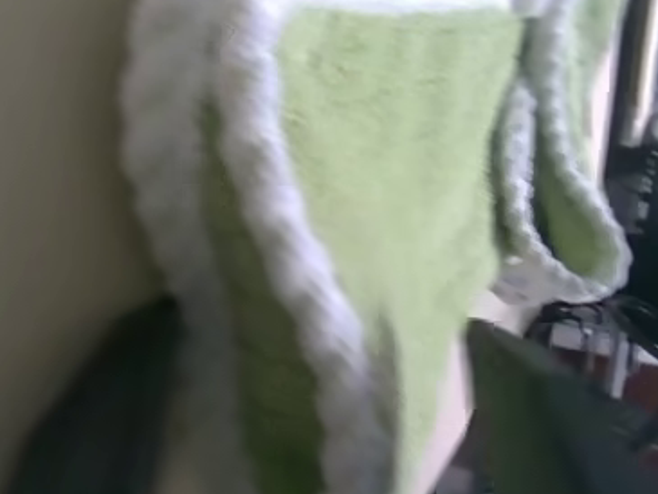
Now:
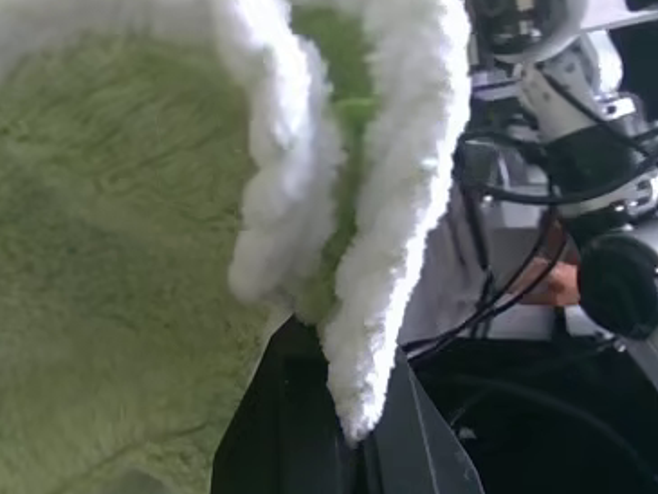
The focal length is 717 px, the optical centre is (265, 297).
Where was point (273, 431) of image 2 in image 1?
on the gripper
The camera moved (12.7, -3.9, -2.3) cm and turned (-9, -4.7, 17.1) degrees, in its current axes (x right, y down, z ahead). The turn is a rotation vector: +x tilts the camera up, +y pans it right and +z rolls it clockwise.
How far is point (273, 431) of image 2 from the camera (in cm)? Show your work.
Match in image 1: it moves with the camera, so can't triangulate
Depth ≈ 9.0 cm
